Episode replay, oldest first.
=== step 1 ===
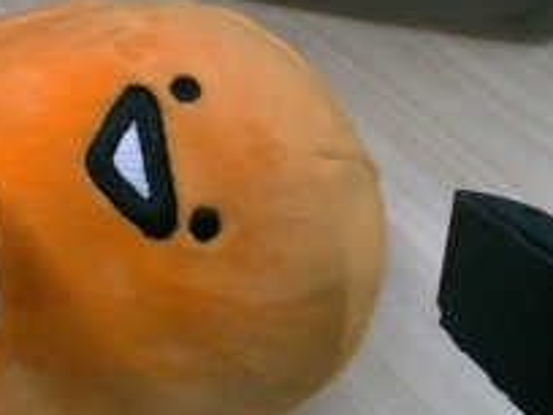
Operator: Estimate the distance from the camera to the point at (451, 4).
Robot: 24.5 centimeters
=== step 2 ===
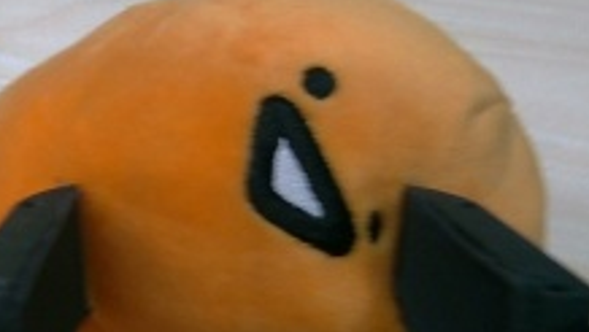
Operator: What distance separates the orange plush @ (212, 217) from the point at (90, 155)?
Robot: 2.5 centimeters
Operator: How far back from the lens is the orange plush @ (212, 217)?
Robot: 9.5 centimeters
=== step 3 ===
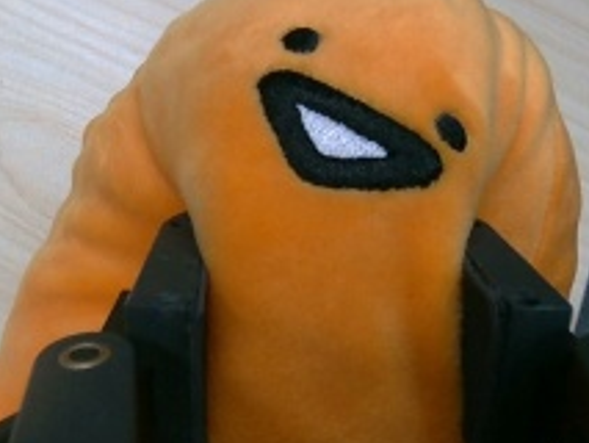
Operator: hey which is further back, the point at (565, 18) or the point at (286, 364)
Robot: the point at (565, 18)
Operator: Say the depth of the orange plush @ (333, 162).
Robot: 8.5 centimeters
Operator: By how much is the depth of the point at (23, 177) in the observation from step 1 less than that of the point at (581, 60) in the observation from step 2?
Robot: 14.7 centimeters
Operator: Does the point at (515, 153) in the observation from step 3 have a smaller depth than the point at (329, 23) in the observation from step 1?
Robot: yes
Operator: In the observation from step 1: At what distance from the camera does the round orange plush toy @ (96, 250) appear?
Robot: 9.6 centimeters
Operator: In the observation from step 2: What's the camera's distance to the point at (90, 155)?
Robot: 9.9 centimeters
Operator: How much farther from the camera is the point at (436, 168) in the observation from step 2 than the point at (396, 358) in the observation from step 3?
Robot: 2.2 centimeters
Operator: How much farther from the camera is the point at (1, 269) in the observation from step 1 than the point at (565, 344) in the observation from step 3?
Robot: 2.3 centimeters
